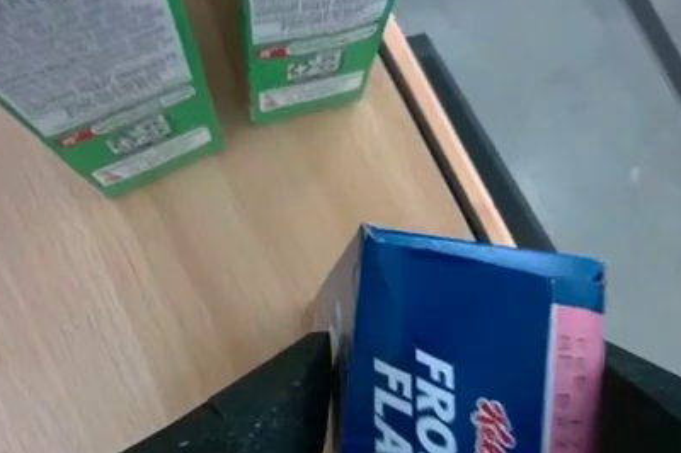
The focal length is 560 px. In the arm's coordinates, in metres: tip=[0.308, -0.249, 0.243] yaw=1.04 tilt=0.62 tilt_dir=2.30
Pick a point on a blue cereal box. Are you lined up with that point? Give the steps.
Blue cereal box: pixel (463, 321)
Where the gripper would land if lowered vertically: (462, 360)
Offset right in the picture ≈ -0.008 m
Offset up in the picture ≈ 0.004 m
Picture right, in the arm's axes = (cos(yaw), sin(yaw)) = (cos(1.04), sin(1.04)) = (0.506, 0.862)
Picture up, in the arm's axes = (-sin(yaw), cos(yaw)) = (-0.862, 0.506)
Move = offset right · picture right + offset up · picture up = -0.008 · (0.506, 0.862) + 0.004 · (-0.862, 0.506) = (-0.007, -0.005) m
Goal = tip + move = (0.308, -0.249) + (-0.007, -0.005) = (0.301, -0.254) m
Length of the move = √((-0.007)² + (-0.005)²) = 0.009 m
Lined up (within 0.02 m)? 0.009 < 0.02, so yes
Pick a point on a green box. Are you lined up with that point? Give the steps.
Green box: pixel (319, 5)
Where the gripper would land if lowered vertically: (462, 360)
Offset right in the picture ≈ -0.031 m
Offset up in the picture ≈ 0.088 m
Picture right, in the arm's axes = (cos(yaw), sin(yaw)) = (cos(1.04), sin(1.04)) = (0.506, 0.862)
Picture up, in the arm's axes = (-sin(yaw), cos(yaw)) = (-0.862, 0.506)
Move = offset right · picture right + offset up · picture up = -0.031 · (0.506, 0.862) + 0.088 · (-0.862, 0.506) = (-0.092, 0.018) m
Goal = tip + move = (0.308, -0.249) + (-0.092, 0.018) = (0.216, -0.231) m
Length of the move = √((-0.092)² + 0.018²) = 0.094 m
Lined up (within 0.02 m)? 0.094 ≥ 0.02, so no
